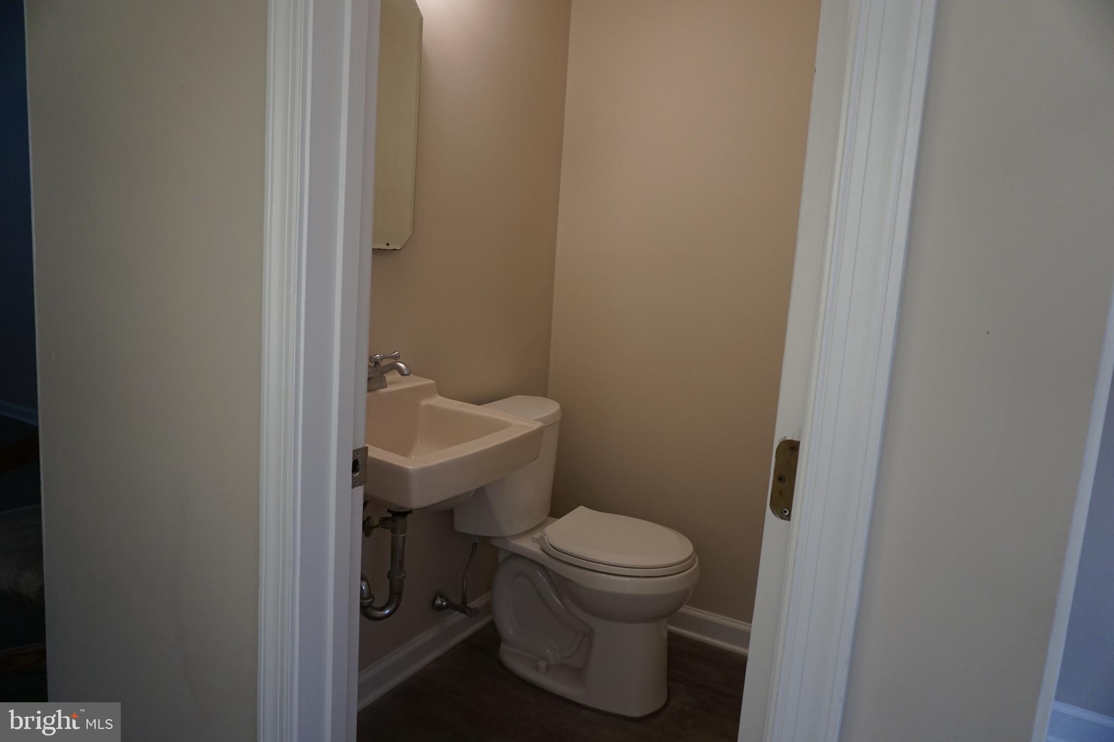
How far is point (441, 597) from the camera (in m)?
2.124
